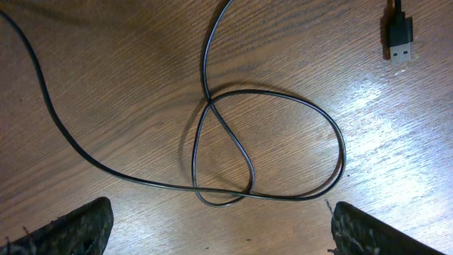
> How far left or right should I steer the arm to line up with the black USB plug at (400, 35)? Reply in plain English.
Roughly 0.130 meters to the right for the black USB plug at (400, 35).
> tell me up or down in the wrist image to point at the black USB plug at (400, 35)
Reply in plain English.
Up, in its own frame.
